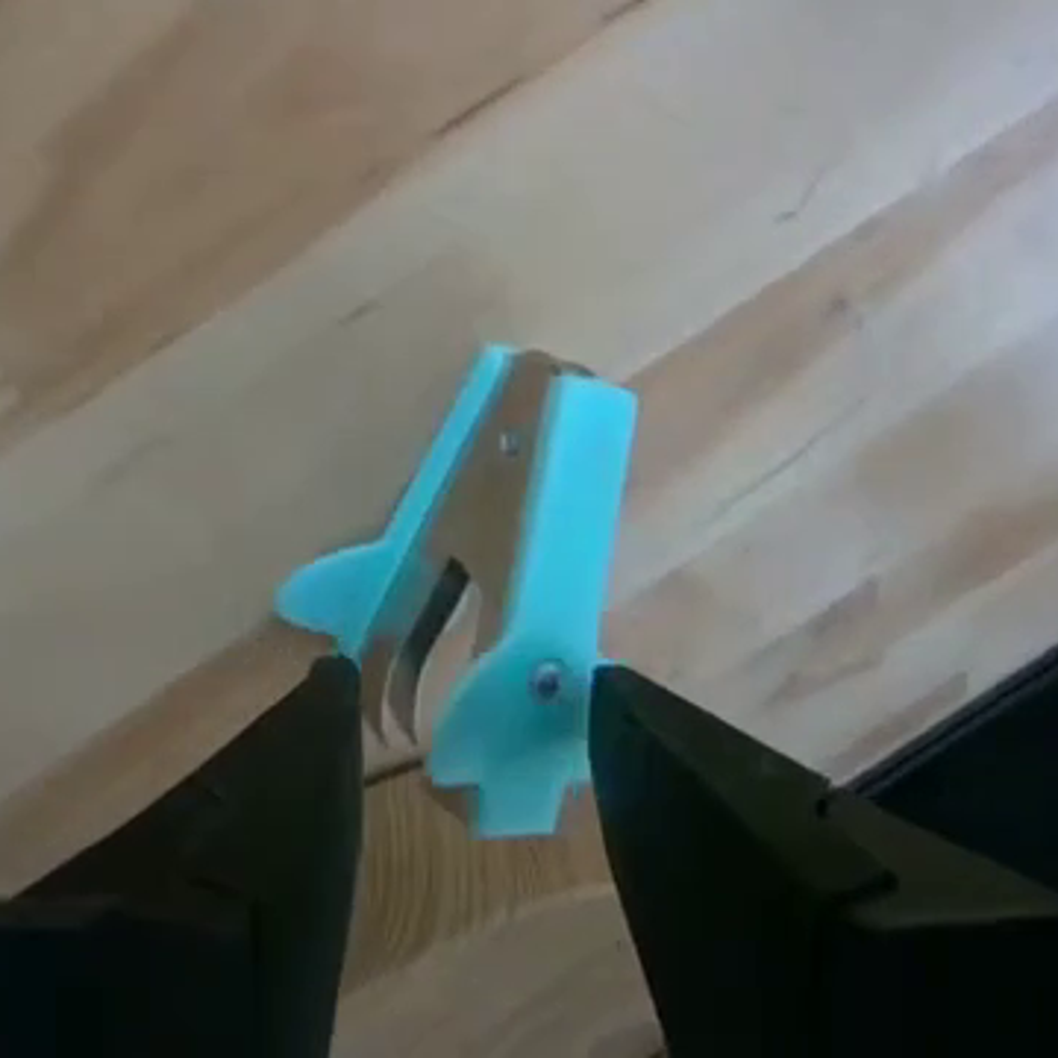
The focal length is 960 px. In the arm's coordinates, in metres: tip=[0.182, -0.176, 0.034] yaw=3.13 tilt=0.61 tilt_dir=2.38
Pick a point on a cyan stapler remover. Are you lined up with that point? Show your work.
Cyan stapler remover: pixel (480, 601)
Spot straight below the gripper: (481, 703)
Offset right in the picture ≈ 0.003 m
Offset up in the picture ≈ 0.010 m
Picture right, in the arm's axes = (cos(yaw), sin(yaw)) = (cos(3.13), sin(3.13)) = (-1.000, 0.012)
Picture up, in the arm's axes = (-sin(yaw), cos(yaw)) = (-0.012, -1.000)
Move = offset right × picture right + offset up × picture up = 0.003 × (-1.000, 0.012) + 0.010 × (-0.012, -1.000) = (-0.003, -0.010) m
Goal = tip + move = (0.182, -0.176) + (-0.003, -0.010) = (0.179, -0.186) m
Distance to move = √((-0.003)² + (-0.010)²) = 0.010 m
Lined up (within 0.02 m)? 0.010 < 0.02, so yes
